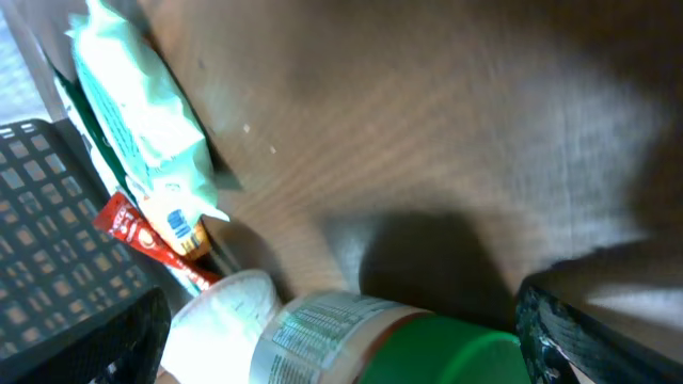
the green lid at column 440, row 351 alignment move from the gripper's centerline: Right 2.8 centimeters and down 0.7 centimeters
